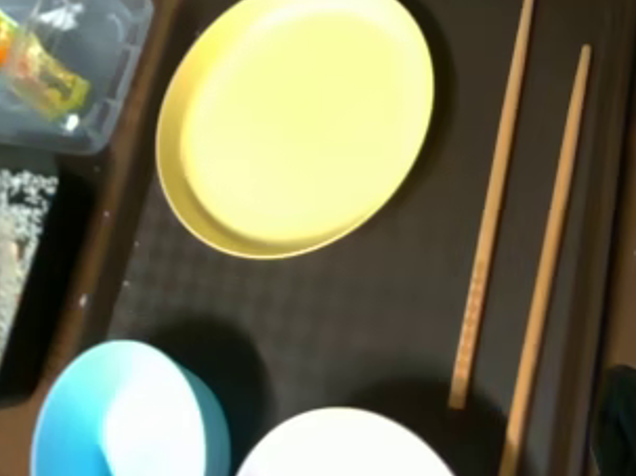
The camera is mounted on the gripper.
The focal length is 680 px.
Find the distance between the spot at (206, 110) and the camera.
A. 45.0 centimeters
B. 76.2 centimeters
A. 45.0 centimeters
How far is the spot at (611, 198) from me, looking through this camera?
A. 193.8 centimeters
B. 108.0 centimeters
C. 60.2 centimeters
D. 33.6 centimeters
D. 33.6 centimeters
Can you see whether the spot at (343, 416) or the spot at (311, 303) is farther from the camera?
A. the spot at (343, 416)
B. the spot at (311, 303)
B. the spot at (311, 303)
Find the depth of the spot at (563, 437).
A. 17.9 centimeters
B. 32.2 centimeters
B. 32.2 centimeters
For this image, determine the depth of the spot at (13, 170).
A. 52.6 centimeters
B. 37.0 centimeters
A. 52.6 centimeters
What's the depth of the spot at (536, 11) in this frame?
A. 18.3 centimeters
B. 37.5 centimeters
B. 37.5 centimeters
